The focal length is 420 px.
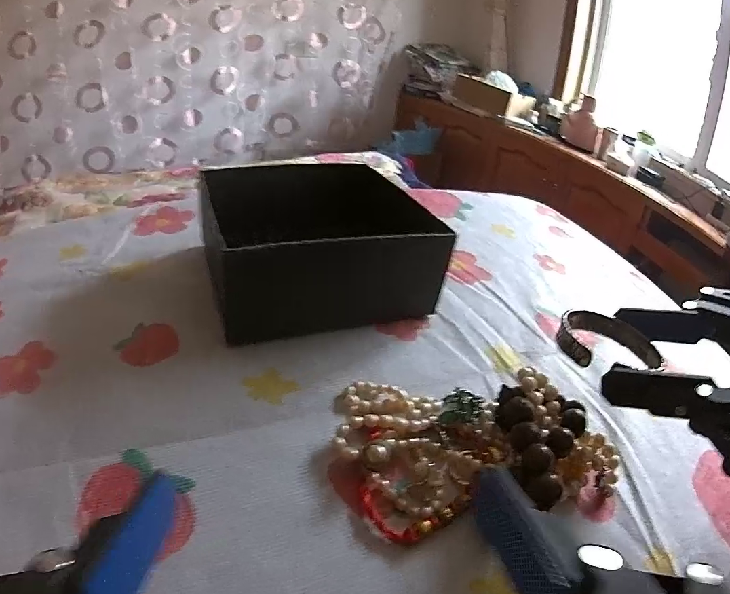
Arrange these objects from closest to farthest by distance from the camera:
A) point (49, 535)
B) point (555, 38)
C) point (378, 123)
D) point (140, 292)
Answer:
point (49, 535), point (140, 292), point (555, 38), point (378, 123)

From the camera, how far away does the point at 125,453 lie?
5.63 inches

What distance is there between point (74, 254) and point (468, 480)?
1.020ft

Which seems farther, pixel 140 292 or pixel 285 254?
pixel 140 292

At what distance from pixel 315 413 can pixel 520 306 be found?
0.581 ft

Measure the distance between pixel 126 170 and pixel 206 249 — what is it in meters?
1.914

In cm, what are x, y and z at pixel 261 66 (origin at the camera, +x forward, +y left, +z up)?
(178.9, 47.1, 115.1)

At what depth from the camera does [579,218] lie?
1.369 m

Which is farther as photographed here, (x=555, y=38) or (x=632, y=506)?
(x=555, y=38)

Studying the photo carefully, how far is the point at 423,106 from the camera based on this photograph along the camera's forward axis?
2022 millimetres

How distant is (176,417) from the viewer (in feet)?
0.538

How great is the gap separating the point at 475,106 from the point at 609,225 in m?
0.860

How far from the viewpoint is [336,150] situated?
86.20 inches

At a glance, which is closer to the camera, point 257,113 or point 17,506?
point 17,506

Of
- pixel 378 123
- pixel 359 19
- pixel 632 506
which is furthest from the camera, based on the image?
pixel 378 123

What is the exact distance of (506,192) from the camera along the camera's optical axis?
166.8cm

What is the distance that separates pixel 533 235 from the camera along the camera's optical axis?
41.4 centimetres

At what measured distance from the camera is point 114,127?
1.600 m

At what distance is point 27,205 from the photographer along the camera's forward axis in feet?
2.887

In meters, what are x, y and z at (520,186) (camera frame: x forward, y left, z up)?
(1.605, -0.639, 0.469)

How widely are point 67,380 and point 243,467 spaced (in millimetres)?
107

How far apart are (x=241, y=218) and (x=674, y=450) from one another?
1.077ft

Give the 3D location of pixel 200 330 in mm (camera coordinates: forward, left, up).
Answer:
(215, 90, -17)
